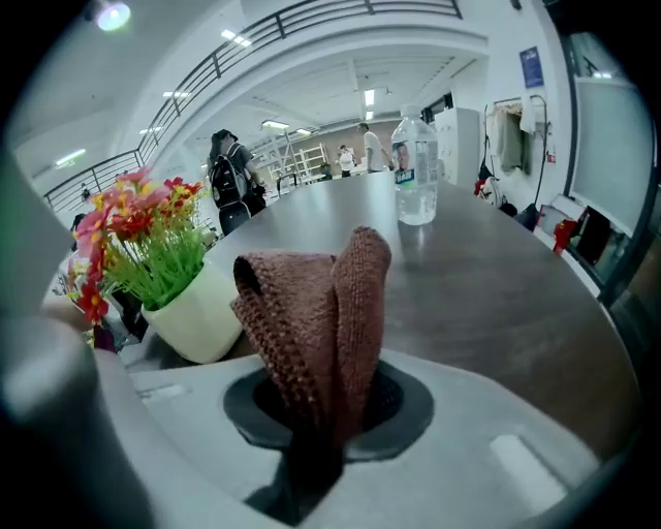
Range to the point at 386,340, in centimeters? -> 12.3 cm.
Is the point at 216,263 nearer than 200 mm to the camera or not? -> nope
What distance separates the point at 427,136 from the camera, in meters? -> Approximately 0.174 m.
